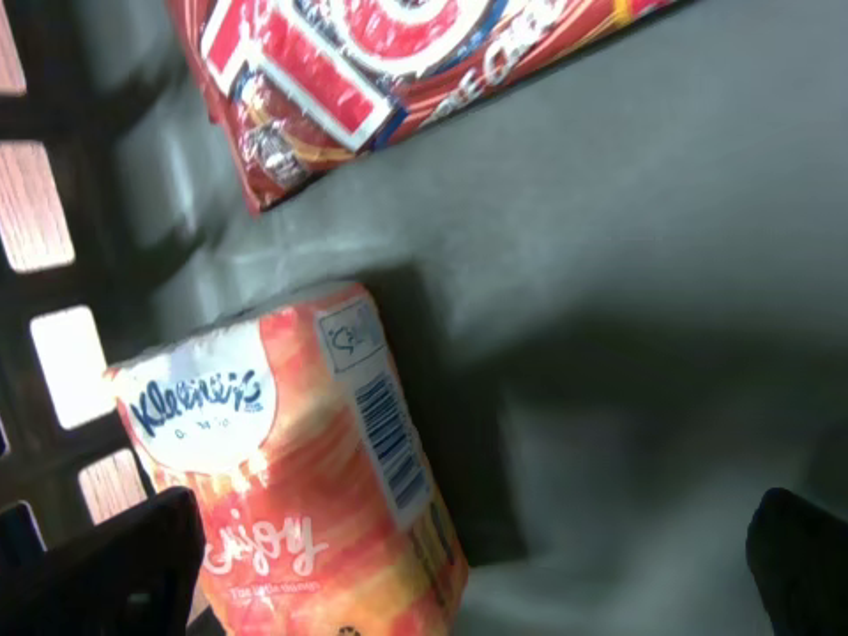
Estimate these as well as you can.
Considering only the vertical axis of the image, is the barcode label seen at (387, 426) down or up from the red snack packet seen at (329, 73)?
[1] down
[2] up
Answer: 1
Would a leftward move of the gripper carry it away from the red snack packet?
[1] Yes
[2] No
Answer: 2
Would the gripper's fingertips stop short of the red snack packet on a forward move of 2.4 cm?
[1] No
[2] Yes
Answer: 2
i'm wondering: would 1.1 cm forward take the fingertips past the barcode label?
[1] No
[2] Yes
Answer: 1
